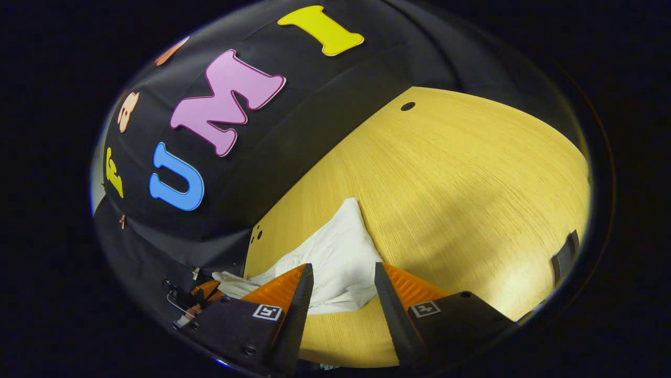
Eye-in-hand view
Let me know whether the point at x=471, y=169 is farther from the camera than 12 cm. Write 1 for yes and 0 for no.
1
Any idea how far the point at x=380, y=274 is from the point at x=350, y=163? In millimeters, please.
They're about 429 mm apart.
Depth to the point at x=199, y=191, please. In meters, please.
0.526 m, roughly.
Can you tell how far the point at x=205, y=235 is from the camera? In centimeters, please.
It's 66.4 cm away.
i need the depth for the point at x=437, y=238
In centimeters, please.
Roughly 20.0 cm.
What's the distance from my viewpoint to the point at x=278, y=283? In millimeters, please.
Its depth is about 102 mm.
